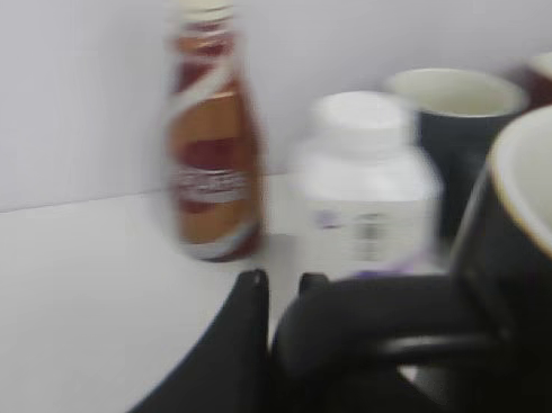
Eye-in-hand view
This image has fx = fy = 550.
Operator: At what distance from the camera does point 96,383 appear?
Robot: ~10.3 inches
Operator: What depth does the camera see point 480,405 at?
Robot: ~3.4 inches
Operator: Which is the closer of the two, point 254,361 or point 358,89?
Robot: point 254,361
